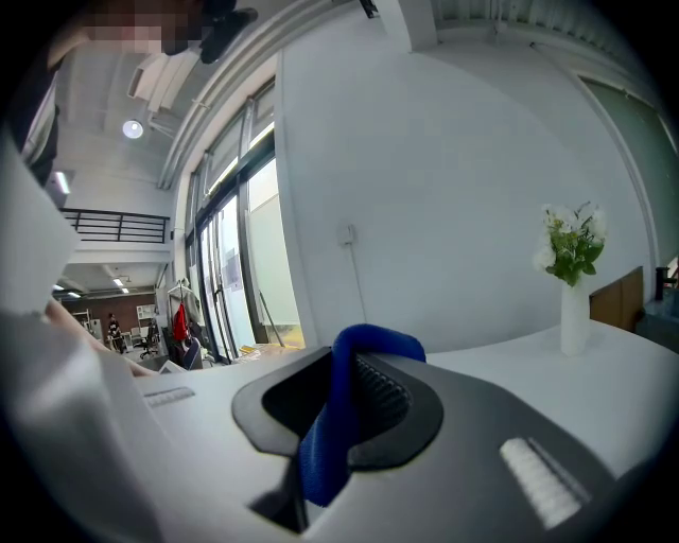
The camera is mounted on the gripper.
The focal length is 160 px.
Is pixel (257, 310) at a shallower depth than pixel (208, 173)? True or false?
Answer: True.
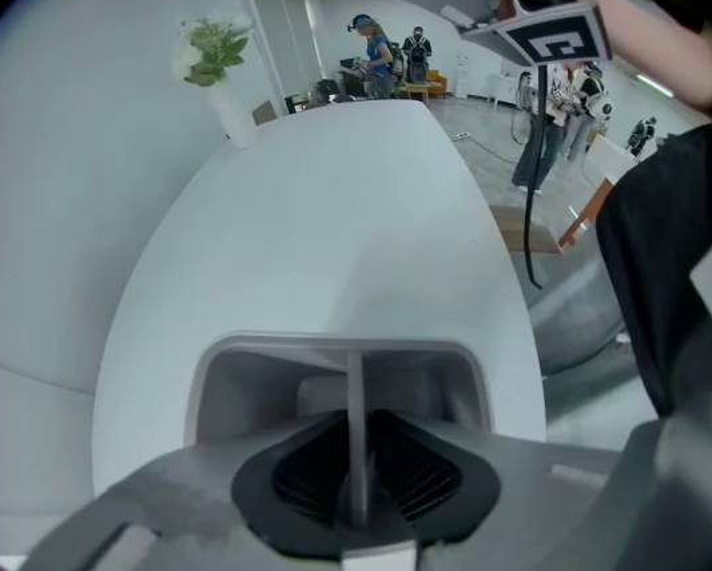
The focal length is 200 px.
Is pixel (378, 280) at a shallower depth than pixel (480, 173)? True or false?
Answer: True.
